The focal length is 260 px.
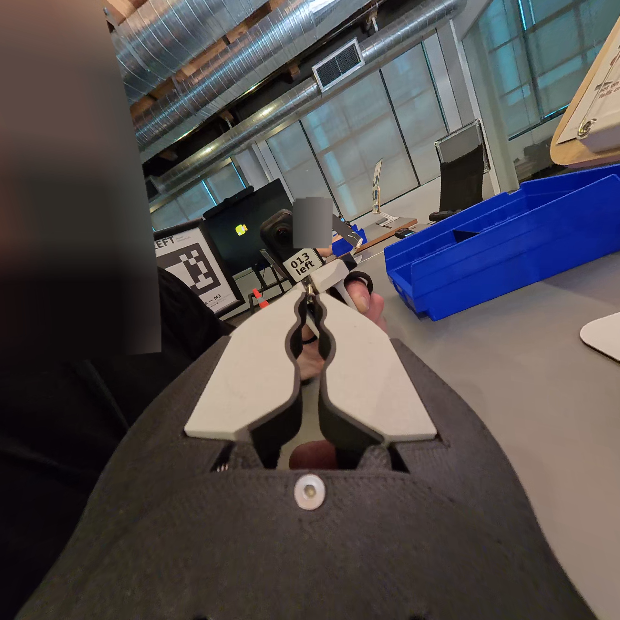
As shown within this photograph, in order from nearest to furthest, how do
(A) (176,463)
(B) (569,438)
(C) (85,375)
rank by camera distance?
1. (A) (176,463)
2. (B) (569,438)
3. (C) (85,375)

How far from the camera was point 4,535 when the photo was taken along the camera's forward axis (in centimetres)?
16.4

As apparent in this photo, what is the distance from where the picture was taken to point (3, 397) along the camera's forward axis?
0.620 feet

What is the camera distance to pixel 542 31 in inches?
151.25

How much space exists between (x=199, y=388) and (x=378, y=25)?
572.5cm

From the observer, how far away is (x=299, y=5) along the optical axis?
2485 mm

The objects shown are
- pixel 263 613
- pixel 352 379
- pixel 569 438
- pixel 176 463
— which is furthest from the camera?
pixel 569 438

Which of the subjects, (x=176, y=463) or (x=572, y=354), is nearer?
(x=176, y=463)

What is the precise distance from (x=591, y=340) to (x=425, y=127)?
5614 mm

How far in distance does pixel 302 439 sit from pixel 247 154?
5.346 m

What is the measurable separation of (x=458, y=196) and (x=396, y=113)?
432.4 cm

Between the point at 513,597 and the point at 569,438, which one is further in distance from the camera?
the point at 569,438

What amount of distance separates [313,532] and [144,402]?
29.2 cm

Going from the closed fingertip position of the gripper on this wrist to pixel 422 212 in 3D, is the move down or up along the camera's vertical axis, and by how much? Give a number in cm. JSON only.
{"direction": "up", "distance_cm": 179.9}

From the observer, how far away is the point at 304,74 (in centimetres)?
404.6

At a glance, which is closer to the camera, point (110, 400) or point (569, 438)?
point (569, 438)

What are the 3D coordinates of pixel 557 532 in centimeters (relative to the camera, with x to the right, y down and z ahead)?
(13.7, 12.3, 14.4)

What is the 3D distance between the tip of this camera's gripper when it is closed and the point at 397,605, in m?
0.119

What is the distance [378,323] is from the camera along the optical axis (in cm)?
26.7

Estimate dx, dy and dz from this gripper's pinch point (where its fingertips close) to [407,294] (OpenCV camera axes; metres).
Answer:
(0.154, -0.018, 0.265)

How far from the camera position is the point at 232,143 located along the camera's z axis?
13.628 ft

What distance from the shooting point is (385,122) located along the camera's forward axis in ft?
14.879

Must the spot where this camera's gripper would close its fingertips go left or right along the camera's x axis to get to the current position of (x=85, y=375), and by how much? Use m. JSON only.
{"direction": "left", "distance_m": 0.202}

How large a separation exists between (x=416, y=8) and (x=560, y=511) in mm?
5497

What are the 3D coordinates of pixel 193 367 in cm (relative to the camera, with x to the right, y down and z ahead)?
(-3.7, 1.8, 8.3)

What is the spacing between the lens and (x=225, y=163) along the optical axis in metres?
4.789

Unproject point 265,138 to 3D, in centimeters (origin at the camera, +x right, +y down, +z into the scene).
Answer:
(-79.3, -305.8, 464.3)
